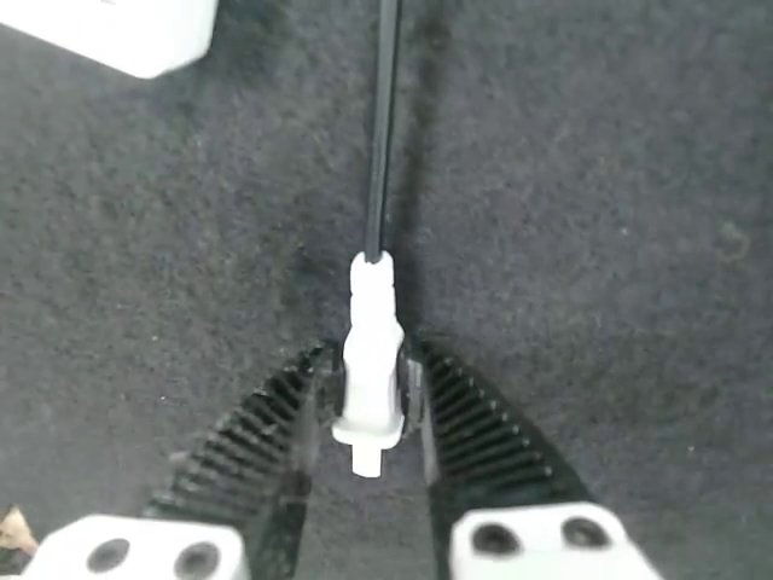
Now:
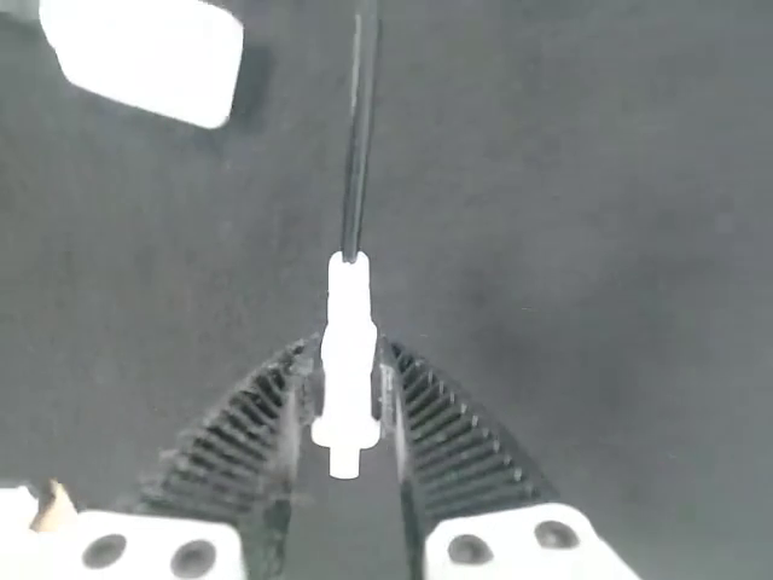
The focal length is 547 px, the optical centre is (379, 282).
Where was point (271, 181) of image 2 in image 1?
[297, 187]
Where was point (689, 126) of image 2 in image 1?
out of view
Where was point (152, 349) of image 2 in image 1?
[101, 393]
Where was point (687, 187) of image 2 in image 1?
out of view
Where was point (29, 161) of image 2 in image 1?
out of view
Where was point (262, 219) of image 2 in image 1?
[277, 246]
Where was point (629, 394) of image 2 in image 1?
out of view
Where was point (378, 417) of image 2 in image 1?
moved
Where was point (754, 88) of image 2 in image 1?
out of view
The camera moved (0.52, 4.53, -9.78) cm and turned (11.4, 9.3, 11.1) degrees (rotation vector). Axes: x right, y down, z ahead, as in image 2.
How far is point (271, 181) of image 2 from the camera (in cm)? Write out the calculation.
In image 1: (297, 187)
Lens distortion: small
With the camera's turn undone = (297, 187) rotated by (-11.4, -9.3, -11.1) degrees = (198, 322)
Shift in y = 322 - 181 = 141 px
Pixels from centre = 322 - 282 = 40 px
Depth = (focal length × move down - pixels from centre × move ahead) / shift = (547 × 4.53 - 40 × (-9.78)) / 141 = (2477.91 - (-391.2)) / 141 = 2869.11 / 141 = 20.3 cm
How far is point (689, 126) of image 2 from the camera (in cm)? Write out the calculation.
In image 1: out of view, so can't triangulate
Depth by eye ≈ 22.0 cm
